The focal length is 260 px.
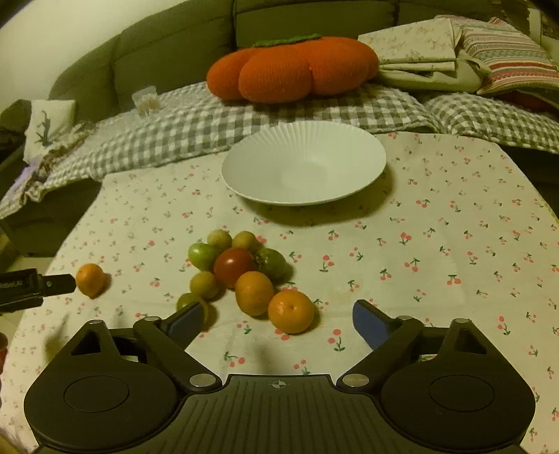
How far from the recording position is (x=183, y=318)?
0.337ft

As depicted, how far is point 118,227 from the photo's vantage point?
0.355m

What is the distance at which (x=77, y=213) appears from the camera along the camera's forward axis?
23.46 inches

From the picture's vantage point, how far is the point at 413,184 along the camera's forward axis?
0.305 m

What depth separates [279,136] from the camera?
15.20 inches

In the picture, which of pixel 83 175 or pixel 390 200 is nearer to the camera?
pixel 390 200

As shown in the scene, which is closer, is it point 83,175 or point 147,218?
point 147,218

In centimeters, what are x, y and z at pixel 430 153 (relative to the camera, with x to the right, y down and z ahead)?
(23.6, -13.9, 34.6)

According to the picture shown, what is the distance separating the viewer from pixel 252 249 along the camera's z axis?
0.260 metres

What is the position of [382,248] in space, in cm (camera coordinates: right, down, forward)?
(10.0, 0.7, 24.2)

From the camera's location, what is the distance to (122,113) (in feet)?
2.753

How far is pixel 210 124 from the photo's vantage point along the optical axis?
17.37 inches

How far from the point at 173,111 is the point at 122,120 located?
423 mm

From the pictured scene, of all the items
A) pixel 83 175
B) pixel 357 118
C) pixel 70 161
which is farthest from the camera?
pixel 70 161

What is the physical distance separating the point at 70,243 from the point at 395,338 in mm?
503

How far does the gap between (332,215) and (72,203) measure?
28.46 inches

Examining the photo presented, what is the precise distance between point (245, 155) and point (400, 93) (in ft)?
1.233

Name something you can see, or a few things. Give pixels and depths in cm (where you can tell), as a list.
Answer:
- orange pumpkin-shaped cushion (293, 70): 36.4 cm
- red tomato (234, 265): 22.9 cm
- white ribbed plate (304, 164): 36.7 cm
- green fruit (185, 298)
- checked blanket (196, 122): 44.9 cm
